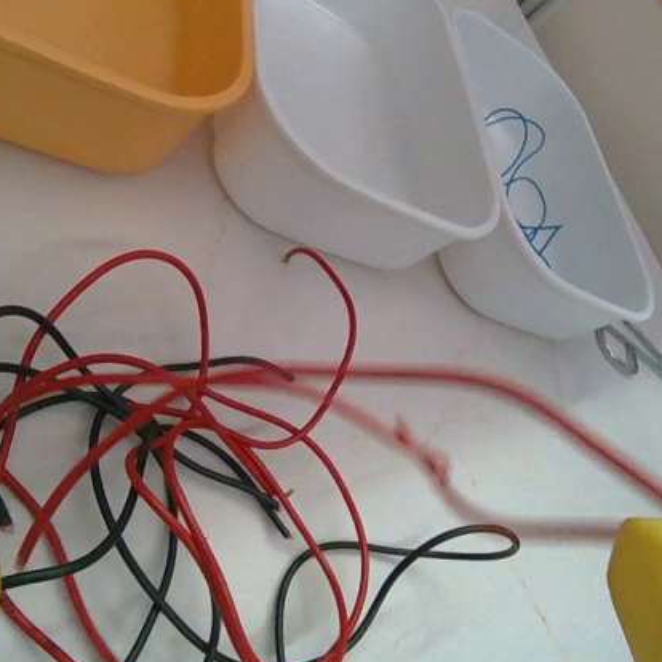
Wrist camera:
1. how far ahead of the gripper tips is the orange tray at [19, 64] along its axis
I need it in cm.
Around 15.8 centimetres.
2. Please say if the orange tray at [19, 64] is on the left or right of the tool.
Left.
